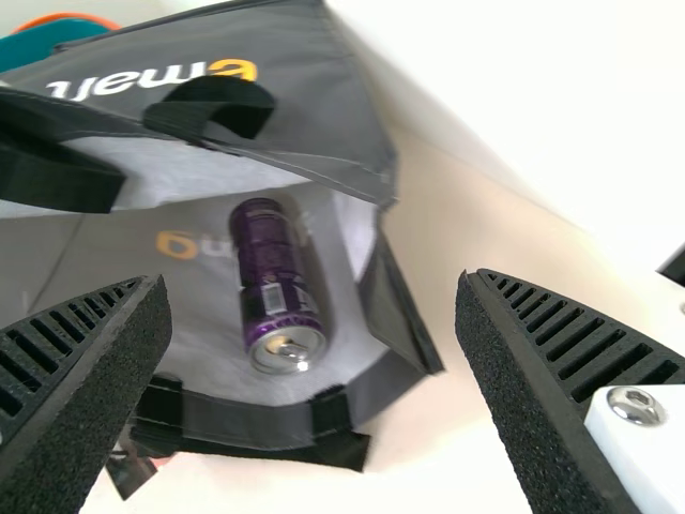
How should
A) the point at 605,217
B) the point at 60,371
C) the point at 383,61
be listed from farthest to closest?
the point at 383,61
the point at 605,217
the point at 60,371

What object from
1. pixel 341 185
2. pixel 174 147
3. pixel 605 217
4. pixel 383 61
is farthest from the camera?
pixel 383 61

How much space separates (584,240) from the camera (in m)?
0.389

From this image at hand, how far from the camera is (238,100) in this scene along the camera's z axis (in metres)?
0.211

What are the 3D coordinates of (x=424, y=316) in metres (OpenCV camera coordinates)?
(0.070, 0.052, 0.365)

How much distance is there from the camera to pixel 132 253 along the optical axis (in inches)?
14.54

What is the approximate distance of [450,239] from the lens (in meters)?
0.404

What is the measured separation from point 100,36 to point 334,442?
43.0cm

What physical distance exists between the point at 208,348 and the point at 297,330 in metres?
0.067

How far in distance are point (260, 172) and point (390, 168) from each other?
75 millimetres

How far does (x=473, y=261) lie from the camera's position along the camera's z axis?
0.389 metres

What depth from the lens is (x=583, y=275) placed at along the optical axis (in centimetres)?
37.1

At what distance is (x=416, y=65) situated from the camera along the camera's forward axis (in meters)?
0.415

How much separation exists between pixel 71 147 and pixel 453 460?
30.9 cm

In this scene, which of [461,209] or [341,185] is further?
[461,209]

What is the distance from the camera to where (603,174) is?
0.343 metres

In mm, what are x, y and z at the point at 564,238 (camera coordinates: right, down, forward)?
(208, -17, 393)

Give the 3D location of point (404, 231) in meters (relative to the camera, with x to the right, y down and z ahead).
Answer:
(0.060, -0.024, 0.415)

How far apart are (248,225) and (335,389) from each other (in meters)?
0.154

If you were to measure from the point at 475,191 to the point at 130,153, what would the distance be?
330 mm

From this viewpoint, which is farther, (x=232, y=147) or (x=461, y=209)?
(x=461, y=209)

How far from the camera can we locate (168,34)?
1.191ft
